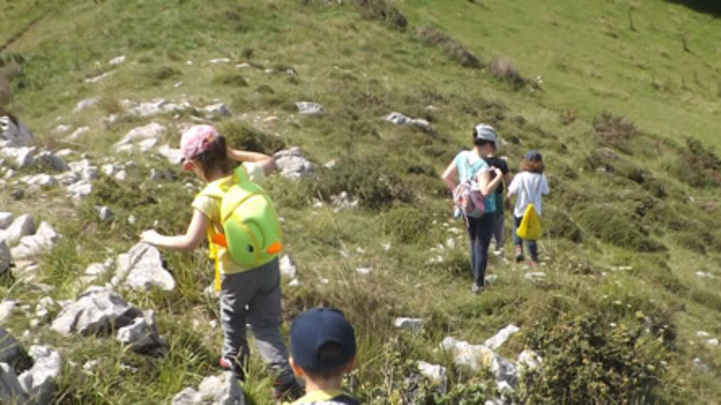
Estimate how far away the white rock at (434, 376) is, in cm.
528.1
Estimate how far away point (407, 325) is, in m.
6.211
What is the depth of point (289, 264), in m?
6.762
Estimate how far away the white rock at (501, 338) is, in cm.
648.0
